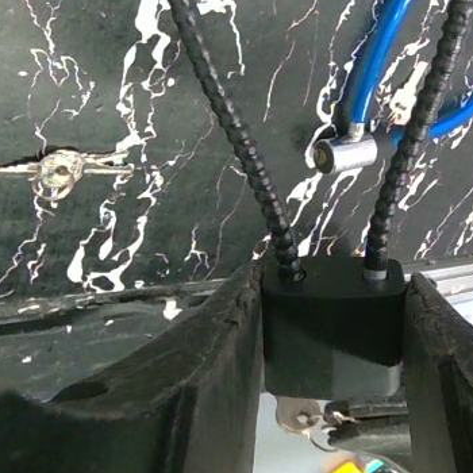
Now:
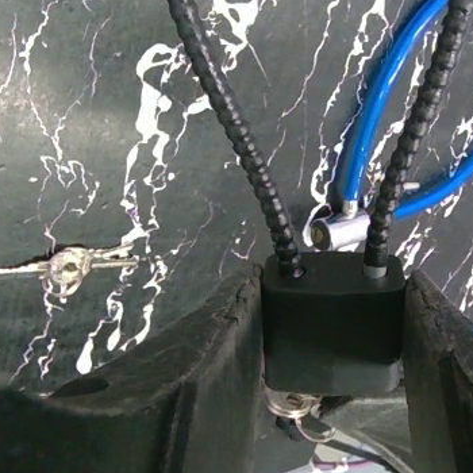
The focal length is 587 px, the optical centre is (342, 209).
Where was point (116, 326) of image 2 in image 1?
[109, 235]
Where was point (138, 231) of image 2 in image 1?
[134, 138]
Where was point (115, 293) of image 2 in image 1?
[108, 202]
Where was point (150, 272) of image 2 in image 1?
[145, 182]
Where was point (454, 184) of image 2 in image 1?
[465, 115]
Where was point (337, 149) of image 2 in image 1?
[347, 67]
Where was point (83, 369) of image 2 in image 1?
[73, 276]
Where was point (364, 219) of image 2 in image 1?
[370, 148]
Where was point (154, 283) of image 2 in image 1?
[149, 194]
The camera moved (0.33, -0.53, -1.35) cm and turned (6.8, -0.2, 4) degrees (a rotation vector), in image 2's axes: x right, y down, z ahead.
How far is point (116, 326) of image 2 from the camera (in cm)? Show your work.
Same point in image 1: (109, 235)
Lens distortion: small
Corrected for the turn = (109, 235) rotated by (-6.8, 0.2, -4) degrees = (113, 322)
Shift in y = 322 - 326 = -4 px, too small to triangulate
Depth by eye ~ 35.2 cm
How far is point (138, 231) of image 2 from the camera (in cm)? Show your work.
Same point in image 1: (134, 138)
Lens distortion: small
Corrected for the turn = (134, 138) rotated by (-6.8, 0.2, -4) degrees = (136, 222)
Shift in y = 222 - 231 = -9 px, too small to triangulate
Depth by eye ~ 33.2 cm
